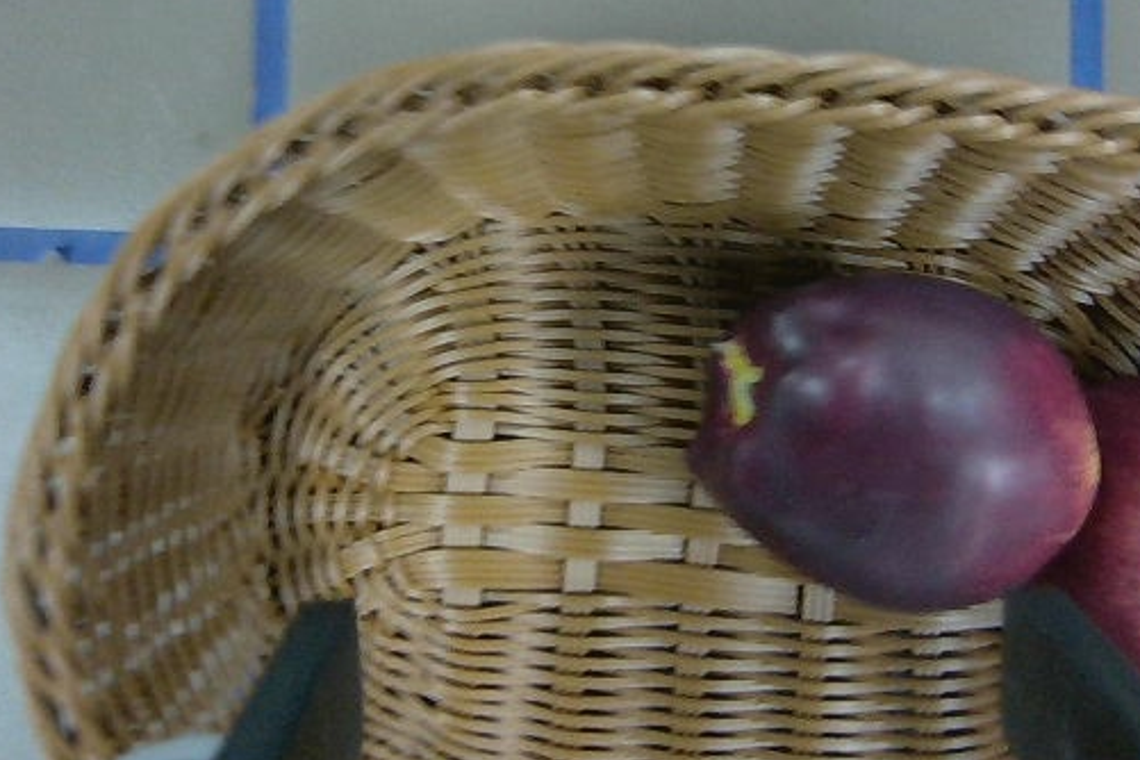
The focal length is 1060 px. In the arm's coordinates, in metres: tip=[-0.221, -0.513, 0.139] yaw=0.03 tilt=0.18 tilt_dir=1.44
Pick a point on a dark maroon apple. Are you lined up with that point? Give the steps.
Dark maroon apple: pixel (897, 428)
Where the gripper would land: (632, 486)
Offset right in the image ≈ 0.053 m
Offset up in the image ≈ 0.021 m
Image right, in the arm's axes = (cos(yaw), sin(yaw)) = (cos(0.03), sin(0.03)) = (1.000, 0.030)
Image up, in the arm's axes = (-sin(yaw), cos(yaw)) = (-0.030, 1.000)
Move = offset right × image right + offset up × image up = 0.053 × (1.000, 0.030) + 0.021 × (-0.030, 1.000) = (0.052, 0.023) m
Goal = tip + move = (-0.221, -0.513) + (0.052, 0.023) = (-0.169, -0.490) m
Distance to move = √(0.052² + 0.023²) = 0.057 m
Lined up (within 0.02 m)? 0.057 ≥ 0.02, so no
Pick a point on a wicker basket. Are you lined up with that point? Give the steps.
Wicker basket: pixel (387, 367)
Where the gripper would land: (632, 486)
Offset right in the image ≈ -0.066 m
Offset up in the image ≈ 0.034 m
Image right, in the arm's axes = (cos(yaw), sin(yaw)) = (cos(0.03), sin(0.03)) = (1.000, 0.030)
Image up, in the arm's axes = (-sin(yaw), cos(yaw)) = (-0.030, 1.000)
Move = offset right × image right + offset up × image up = -0.066 × (1.000, 0.030) + 0.034 × (-0.030, 1.000) = (-0.067, 0.032) m
Goal = tip + move = (-0.221, -0.513) + (-0.067, 0.032) = (-0.288, -0.481) m
Distance to move = √((-0.067)² + 0.032²) = 0.074 m
Lined up (within 0.02 m)? 0.074 ≥ 0.02, so no
